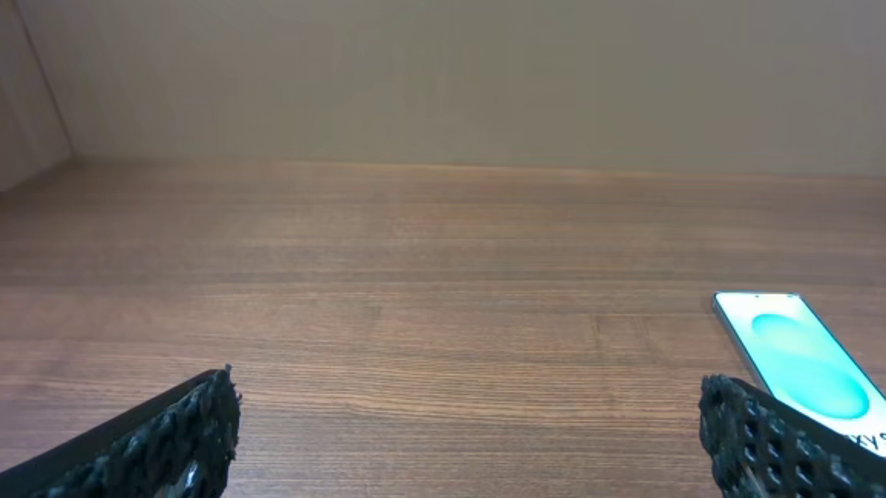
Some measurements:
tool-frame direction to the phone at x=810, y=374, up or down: down
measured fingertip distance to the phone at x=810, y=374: 0.32 metres
